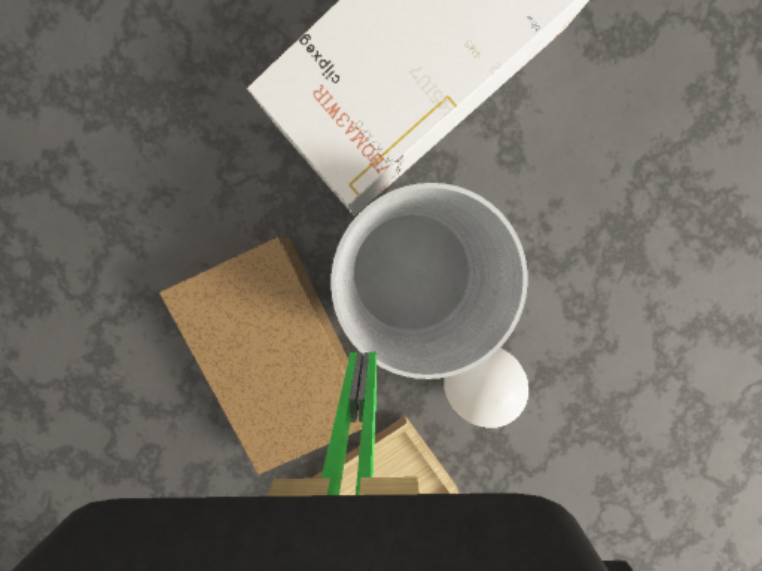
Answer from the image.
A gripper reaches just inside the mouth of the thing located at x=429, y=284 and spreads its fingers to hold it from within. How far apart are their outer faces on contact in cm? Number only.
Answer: 11
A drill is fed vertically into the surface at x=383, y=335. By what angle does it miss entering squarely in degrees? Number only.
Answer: 87
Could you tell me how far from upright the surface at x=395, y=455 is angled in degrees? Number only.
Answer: 90
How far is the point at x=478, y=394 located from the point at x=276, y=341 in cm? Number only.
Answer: 16
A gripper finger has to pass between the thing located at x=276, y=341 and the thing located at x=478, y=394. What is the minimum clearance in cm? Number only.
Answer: 7
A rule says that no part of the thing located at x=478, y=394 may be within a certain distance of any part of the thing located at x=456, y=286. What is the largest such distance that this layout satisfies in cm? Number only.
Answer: 2
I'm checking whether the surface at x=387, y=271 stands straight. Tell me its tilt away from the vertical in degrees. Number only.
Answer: 90
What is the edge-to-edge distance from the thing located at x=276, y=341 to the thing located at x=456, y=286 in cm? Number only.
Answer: 3
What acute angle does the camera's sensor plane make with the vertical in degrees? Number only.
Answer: 84
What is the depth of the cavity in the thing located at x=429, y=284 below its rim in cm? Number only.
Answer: 9
